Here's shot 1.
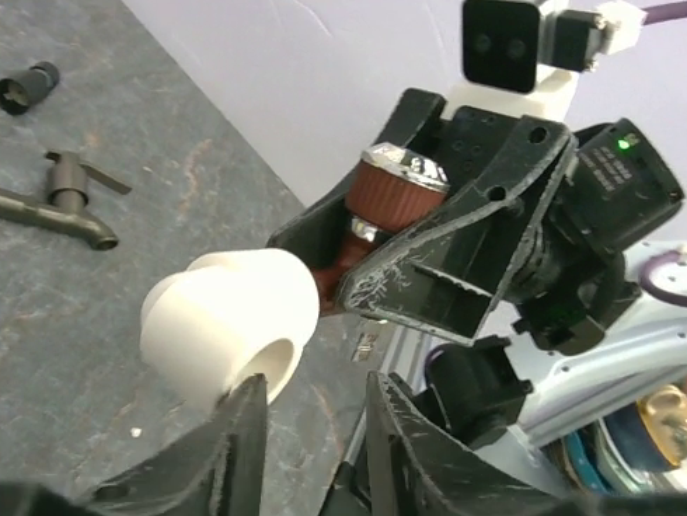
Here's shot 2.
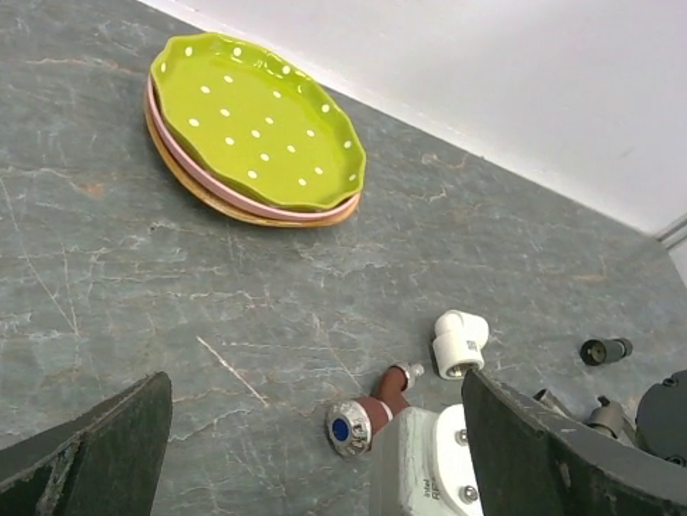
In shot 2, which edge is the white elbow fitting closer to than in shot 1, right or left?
Right
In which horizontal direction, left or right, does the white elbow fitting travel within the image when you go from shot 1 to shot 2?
Right
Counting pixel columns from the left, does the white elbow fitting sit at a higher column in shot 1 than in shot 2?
No
